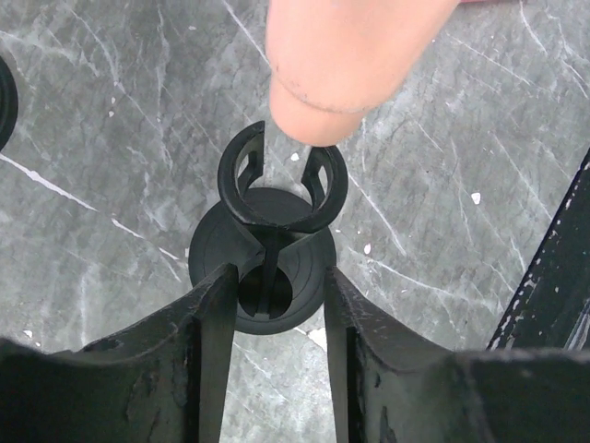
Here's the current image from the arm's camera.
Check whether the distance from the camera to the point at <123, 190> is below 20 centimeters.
no
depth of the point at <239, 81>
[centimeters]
Looks like 31.9 centimeters.
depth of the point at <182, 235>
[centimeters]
30.8 centimeters or so.
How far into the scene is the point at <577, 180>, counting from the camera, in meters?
Close to 0.355 meters.
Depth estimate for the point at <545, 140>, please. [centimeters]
Its depth is about 35.2 centimeters.
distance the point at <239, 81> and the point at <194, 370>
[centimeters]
About 27.6 centimeters, straight-line.
